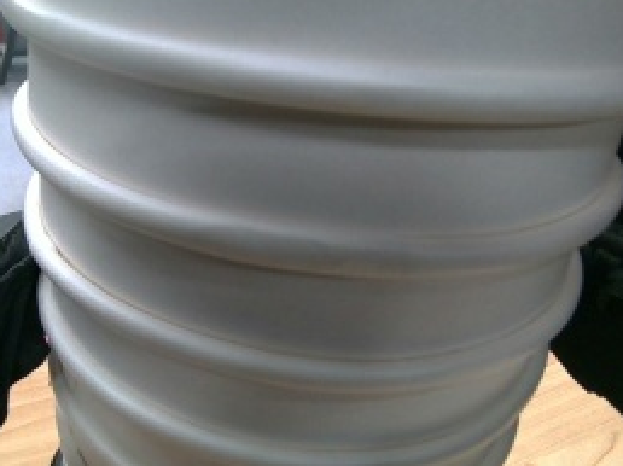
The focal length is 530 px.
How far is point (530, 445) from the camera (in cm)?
29.7
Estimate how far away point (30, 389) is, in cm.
32.0
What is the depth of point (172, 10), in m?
0.044
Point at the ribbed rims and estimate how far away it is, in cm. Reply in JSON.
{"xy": [305, 298], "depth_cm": 5.1}
